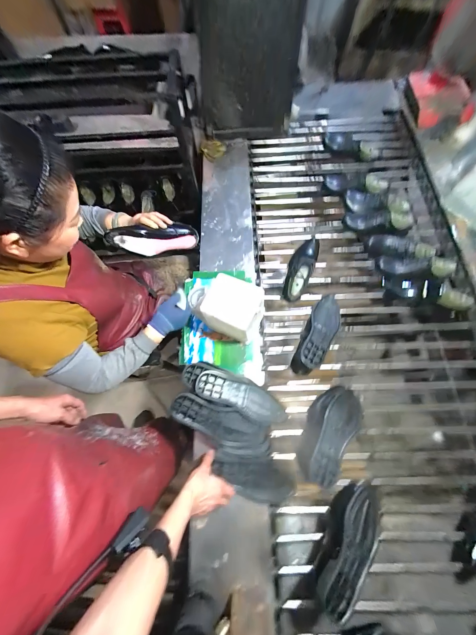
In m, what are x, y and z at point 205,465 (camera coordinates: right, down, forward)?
(-0.082, 0.371, 0.572)

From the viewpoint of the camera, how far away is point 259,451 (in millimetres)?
656

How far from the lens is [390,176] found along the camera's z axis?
109.1cm

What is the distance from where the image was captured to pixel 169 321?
70.2 centimetres

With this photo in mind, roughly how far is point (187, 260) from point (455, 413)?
1.232 meters

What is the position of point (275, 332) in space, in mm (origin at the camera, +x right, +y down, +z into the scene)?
(140, 57, 859)

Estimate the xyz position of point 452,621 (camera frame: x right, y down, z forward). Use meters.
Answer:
(0.581, 0.824, 0.618)

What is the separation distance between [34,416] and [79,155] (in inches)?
44.44

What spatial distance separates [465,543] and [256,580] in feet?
1.942

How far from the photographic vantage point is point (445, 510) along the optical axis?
678 millimetres

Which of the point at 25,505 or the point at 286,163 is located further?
the point at 286,163

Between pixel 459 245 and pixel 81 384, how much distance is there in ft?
4.648

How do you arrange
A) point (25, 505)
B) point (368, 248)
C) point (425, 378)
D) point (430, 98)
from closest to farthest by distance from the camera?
point (25, 505)
point (425, 378)
point (368, 248)
point (430, 98)

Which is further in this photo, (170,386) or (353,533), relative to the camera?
(170,386)

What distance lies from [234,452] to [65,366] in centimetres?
49.5

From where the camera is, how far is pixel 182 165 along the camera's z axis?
1.034 m

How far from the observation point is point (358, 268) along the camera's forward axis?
0.932 m

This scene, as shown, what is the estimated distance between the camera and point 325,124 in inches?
49.06

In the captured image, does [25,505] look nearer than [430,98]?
Yes

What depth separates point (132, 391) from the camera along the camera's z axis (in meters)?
1.487

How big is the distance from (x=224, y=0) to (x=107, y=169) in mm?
736

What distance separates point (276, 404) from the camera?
2.303 ft

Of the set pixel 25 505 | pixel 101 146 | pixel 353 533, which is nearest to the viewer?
pixel 25 505
